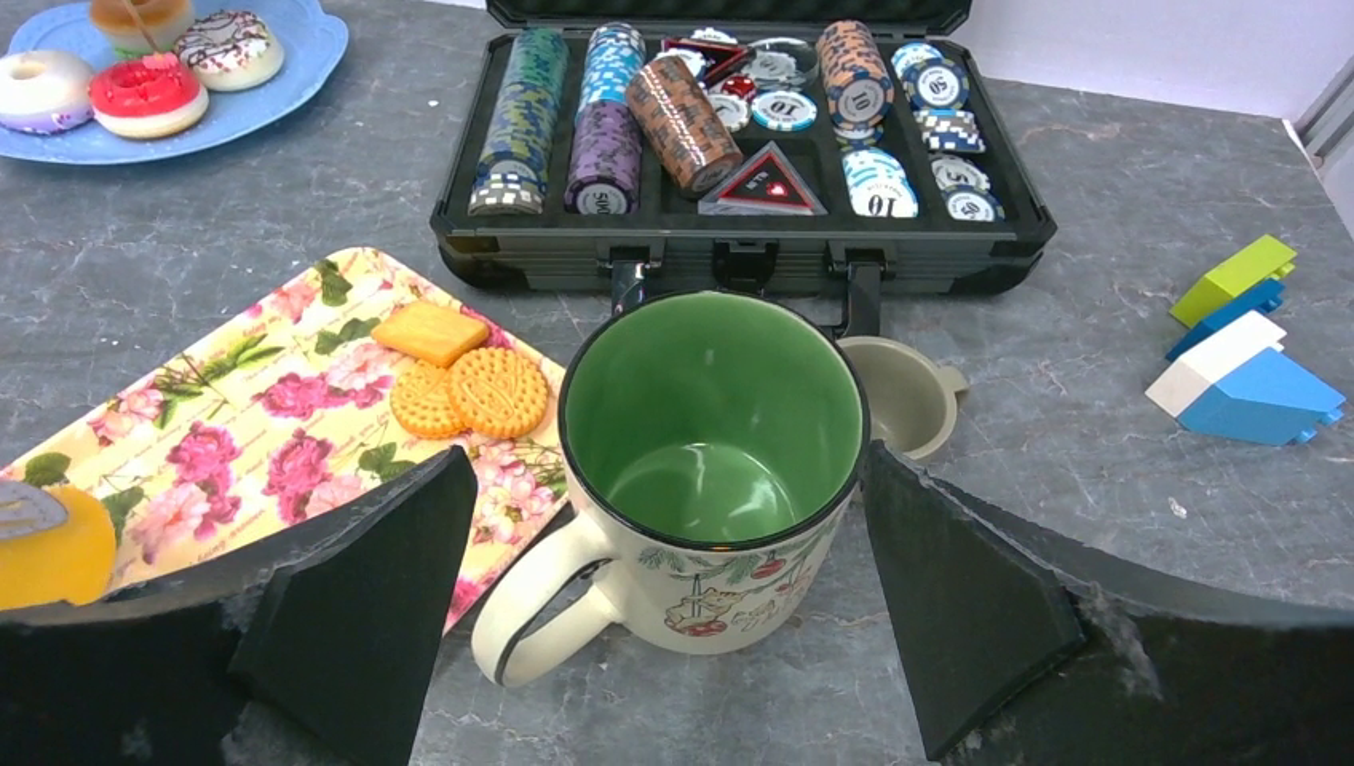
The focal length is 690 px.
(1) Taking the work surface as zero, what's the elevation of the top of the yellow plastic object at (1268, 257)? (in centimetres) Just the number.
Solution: 3.4
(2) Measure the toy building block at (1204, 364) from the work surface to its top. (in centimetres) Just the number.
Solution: 3.5
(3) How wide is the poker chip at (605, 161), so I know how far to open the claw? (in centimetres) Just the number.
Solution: 3.7
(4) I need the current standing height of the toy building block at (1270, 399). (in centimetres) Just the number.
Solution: 3.2
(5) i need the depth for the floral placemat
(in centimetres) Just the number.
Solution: 34.1
